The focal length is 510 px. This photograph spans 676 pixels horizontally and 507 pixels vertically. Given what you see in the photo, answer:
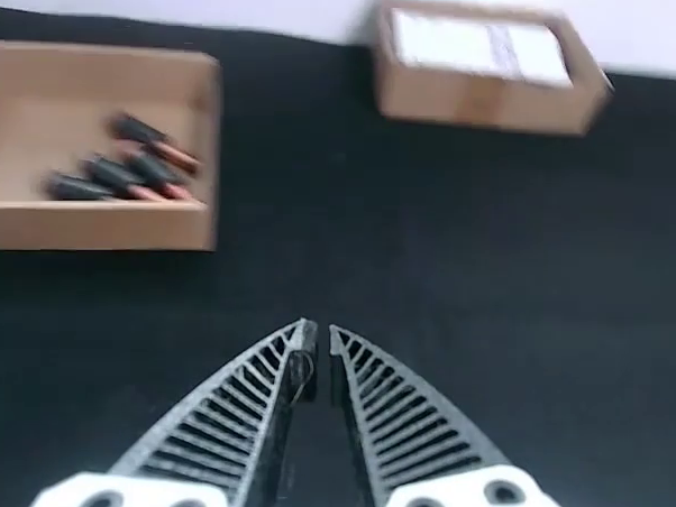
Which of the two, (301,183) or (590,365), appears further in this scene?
(301,183)

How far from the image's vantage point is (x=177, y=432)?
91 millimetres

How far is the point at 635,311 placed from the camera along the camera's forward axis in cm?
34.2

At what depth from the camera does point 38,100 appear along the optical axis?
0.38 meters

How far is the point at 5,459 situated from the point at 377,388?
224 millimetres

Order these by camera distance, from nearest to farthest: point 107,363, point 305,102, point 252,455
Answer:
point 252,455 → point 107,363 → point 305,102

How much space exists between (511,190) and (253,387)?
347 mm

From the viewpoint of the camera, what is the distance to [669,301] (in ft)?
1.16

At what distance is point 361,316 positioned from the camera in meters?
0.32

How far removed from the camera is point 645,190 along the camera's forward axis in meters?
0.43

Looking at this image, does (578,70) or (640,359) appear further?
(578,70)

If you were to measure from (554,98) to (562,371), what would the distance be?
0.25 m

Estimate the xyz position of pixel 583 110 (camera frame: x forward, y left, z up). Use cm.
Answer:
(45.5, -21.9, 12.8)

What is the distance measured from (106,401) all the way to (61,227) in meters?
0.10

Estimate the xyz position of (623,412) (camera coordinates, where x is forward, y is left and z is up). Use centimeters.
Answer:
(29.4, -16.5, -9.2)

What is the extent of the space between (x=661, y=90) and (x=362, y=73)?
333 millimetres

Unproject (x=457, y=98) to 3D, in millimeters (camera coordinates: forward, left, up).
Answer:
(430, -101, 131)

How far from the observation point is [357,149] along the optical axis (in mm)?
410

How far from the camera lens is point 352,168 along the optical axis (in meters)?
0.40

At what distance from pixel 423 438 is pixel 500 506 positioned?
0.02 meters

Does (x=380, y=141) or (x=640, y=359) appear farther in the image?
(x=380, y=141)

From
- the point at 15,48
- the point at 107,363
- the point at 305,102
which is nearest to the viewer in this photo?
the point at 107,363

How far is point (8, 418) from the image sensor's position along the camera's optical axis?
252 millimetres
